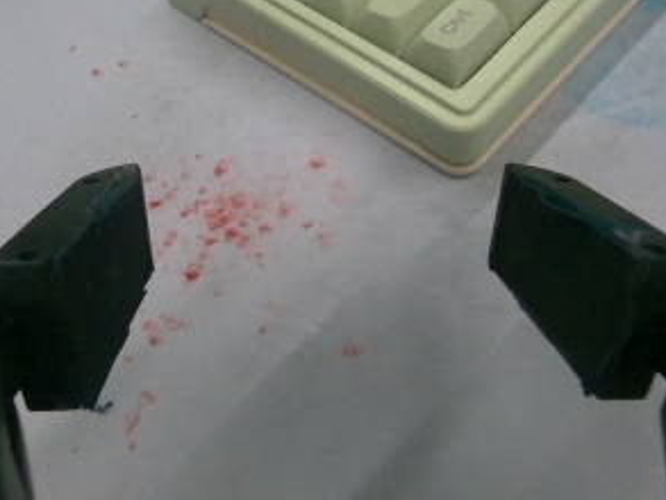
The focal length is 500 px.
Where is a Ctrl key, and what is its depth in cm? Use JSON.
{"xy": [473, 28], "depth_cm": 12.2}
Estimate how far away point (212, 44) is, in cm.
19.0
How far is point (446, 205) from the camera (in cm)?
13.5
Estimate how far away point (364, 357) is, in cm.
12.2
